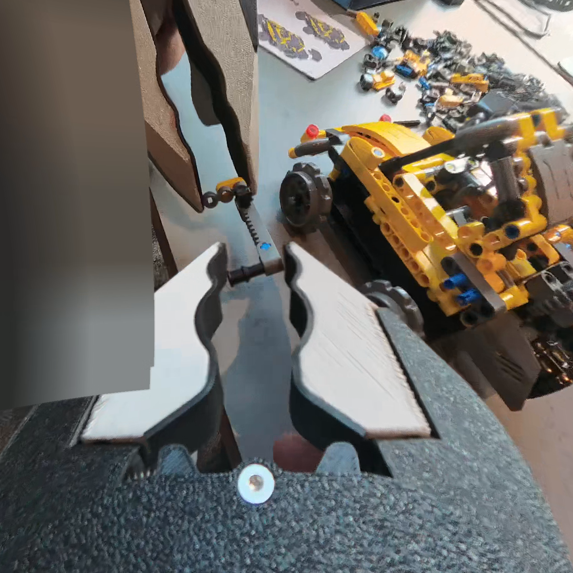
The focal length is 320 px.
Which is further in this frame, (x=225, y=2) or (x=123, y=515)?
(x=225, y=2)

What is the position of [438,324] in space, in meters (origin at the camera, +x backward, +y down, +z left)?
(-0.163, 0.018, -0.073)

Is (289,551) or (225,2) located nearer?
(289,551)

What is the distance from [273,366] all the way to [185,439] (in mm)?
88

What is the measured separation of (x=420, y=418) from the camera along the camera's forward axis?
0.070 meters

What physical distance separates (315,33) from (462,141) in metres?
0.283

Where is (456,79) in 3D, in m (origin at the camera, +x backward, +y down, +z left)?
(-0.352, -0.220, -0.177)

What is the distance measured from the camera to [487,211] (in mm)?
156

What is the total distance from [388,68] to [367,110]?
8.5 centimetres

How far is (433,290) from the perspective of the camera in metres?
0.158

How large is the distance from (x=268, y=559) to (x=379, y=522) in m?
0.017

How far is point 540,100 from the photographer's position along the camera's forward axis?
0.374 m

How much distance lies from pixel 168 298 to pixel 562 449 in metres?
0.218

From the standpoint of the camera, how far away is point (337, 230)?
20.9 centimetres

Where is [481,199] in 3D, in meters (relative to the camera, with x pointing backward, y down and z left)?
(-0.155, -0.041, -0.089)

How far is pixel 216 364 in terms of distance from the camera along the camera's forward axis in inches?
3.02

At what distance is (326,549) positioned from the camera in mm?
46

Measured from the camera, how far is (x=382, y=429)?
0.067 metres

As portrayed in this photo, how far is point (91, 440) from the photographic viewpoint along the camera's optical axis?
0.059 metres

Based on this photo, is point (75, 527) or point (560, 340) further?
point (560, 340)

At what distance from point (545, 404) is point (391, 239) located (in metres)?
0.131
